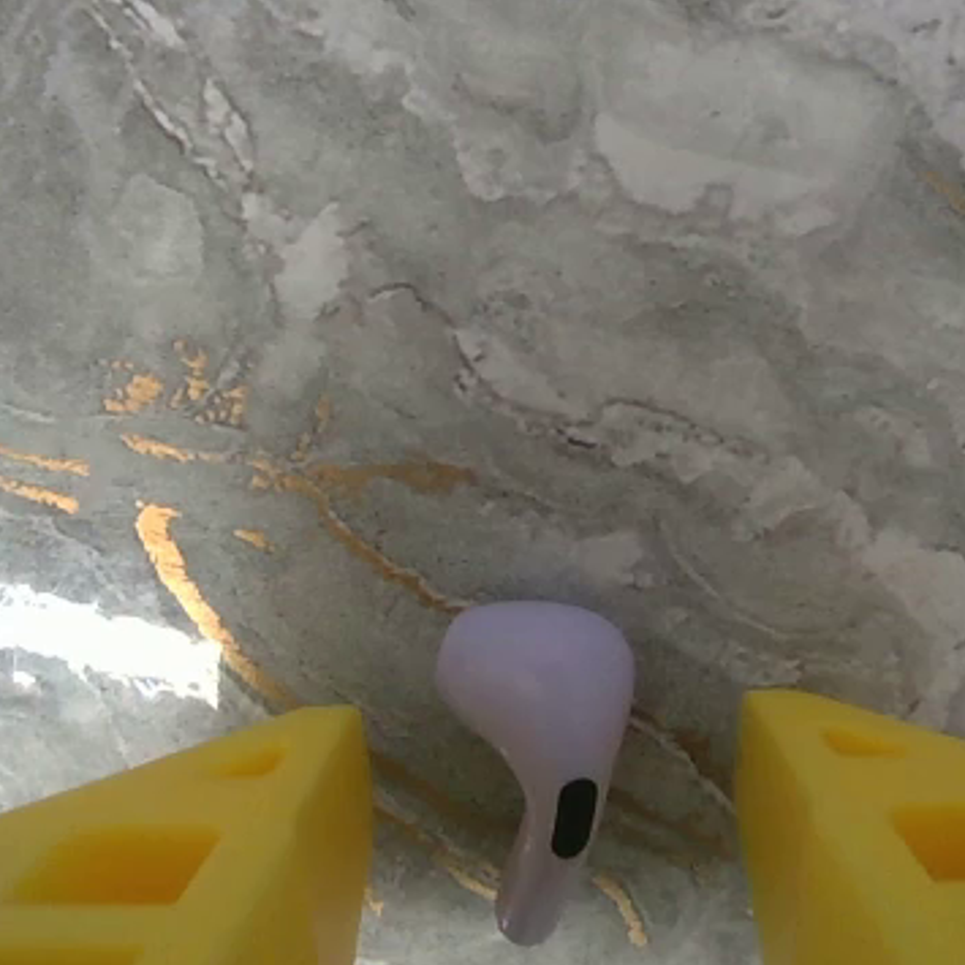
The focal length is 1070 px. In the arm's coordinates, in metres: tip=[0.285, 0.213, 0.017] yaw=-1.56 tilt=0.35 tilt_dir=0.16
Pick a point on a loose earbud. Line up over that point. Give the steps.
Loose earbud: pixel (536, 721)
Spot straight below the gripper: (551, 747)
Gap right in the image ≈ -0.001 m
Gap up in the image ≈ 0.007 m
Image right, in the arm's axes = (cos(yaw), sin(yaw)) = (cos(-1.56), sin(-1.56)) = (0.011, -1.000)
Image up, in the arm's axes = (-sin(yaw), cos(yaw)) = (1.000, 0.011)
Move = gap right · image right + gap up · image up = -0.001 · (0.011, -1.000) + 0.007 · (1.000, 0.011) = (0.007, 0.001) m
New position = tip + move = (0.285, 0.213) + (0.007, 0.001) = (0.292, 0.214) m
Length of the move = √(0.007² + 0.001²) = 0.007 m
Lined up before the move (within 0.02 m)? 0.007 < 0.02, so yes
